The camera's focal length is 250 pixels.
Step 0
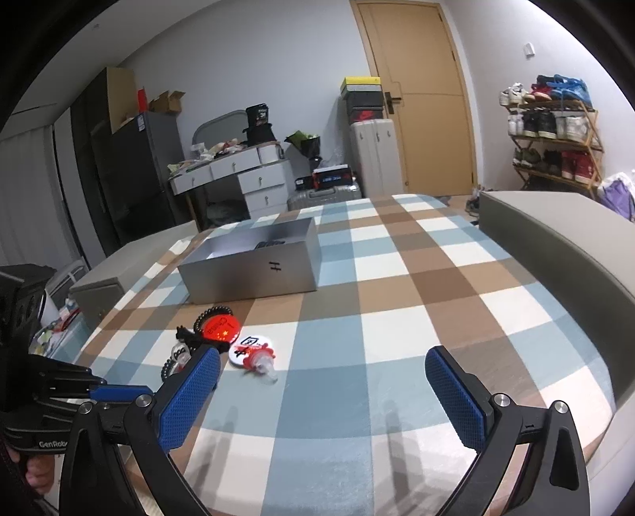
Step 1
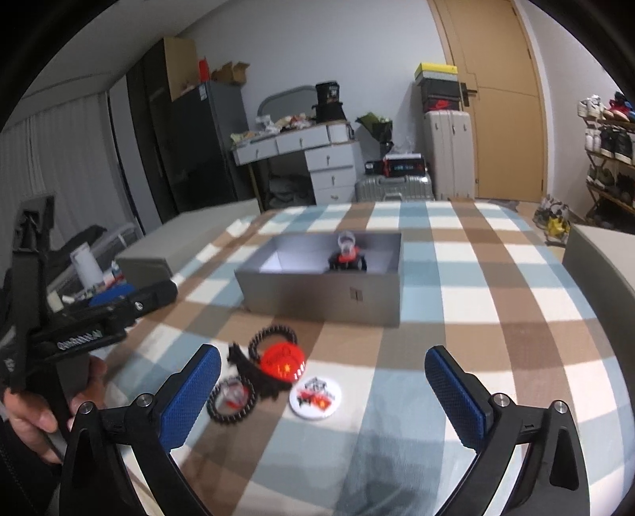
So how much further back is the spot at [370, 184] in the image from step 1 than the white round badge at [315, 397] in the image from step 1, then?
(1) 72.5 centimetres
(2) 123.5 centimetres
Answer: (2) 123.5 centimetres
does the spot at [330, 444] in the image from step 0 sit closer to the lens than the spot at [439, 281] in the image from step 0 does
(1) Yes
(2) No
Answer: (1) Yes
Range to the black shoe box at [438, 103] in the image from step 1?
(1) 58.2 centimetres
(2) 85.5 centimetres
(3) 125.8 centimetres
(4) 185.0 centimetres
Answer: (3) 125.8 centimetres
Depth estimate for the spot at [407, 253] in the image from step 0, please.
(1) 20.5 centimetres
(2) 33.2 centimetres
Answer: (2) 33.2 centimetres
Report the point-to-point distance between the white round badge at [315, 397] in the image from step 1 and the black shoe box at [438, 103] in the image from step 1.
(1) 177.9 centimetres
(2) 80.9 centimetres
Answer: (1) 177.9 centimetres
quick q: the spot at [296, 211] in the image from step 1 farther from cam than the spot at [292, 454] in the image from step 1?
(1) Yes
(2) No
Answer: (1) Yes
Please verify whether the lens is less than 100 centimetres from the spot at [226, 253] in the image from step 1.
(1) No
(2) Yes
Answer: (2) Yes
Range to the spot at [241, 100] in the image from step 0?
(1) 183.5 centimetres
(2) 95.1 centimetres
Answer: (1) 183.5 centimetres
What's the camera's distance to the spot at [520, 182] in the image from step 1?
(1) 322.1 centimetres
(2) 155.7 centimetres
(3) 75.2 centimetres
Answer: (2) 155.7 centimetres
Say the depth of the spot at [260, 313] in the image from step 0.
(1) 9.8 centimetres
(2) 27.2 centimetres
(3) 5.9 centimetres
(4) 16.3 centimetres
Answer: (2) 27.2 centimetres
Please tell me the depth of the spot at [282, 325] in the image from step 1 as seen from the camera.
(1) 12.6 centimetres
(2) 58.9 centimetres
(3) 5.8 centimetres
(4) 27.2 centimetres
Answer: (4) 27.2 centimetres
